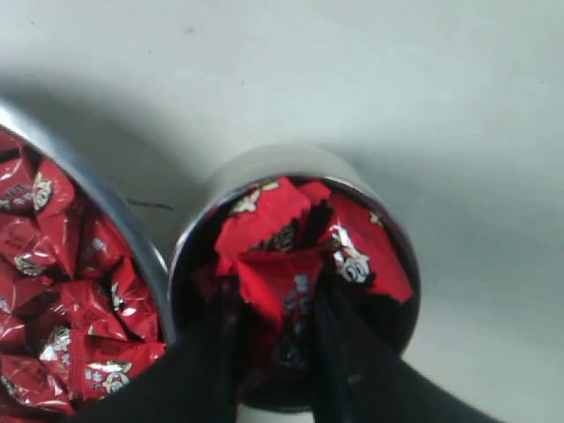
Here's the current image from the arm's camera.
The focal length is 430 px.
Robot, how far are your fingertips from the red candy @ (57, 206)?
approx. 3.5 inches
